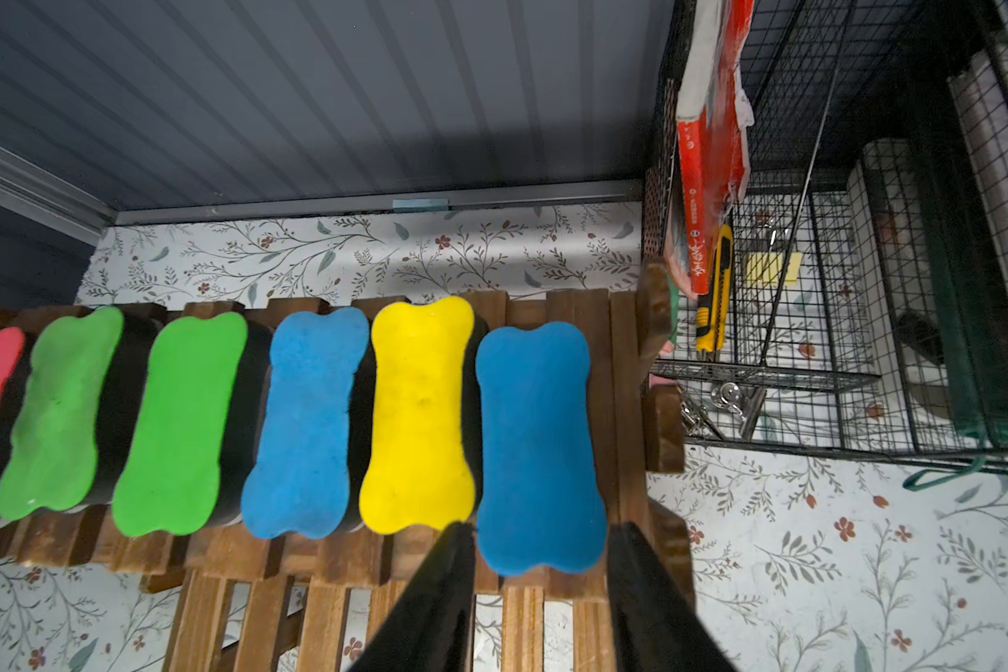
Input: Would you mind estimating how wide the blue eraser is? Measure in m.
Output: 0.034 m
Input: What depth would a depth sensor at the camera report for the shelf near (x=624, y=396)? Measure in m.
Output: 0.148 m
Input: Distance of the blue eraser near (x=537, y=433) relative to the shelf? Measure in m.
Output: 0.039 m
